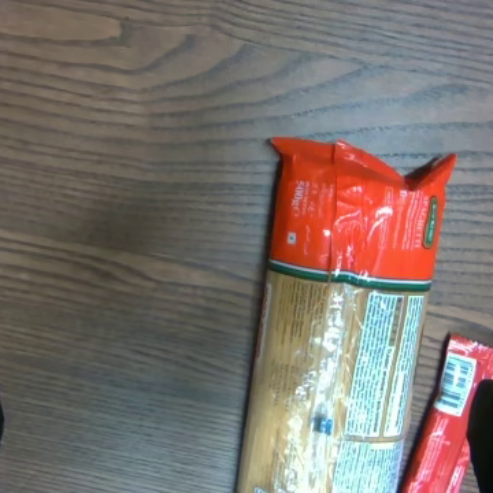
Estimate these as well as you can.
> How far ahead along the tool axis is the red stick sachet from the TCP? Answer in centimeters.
12.0
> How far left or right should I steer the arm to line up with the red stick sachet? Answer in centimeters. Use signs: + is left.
-13.7
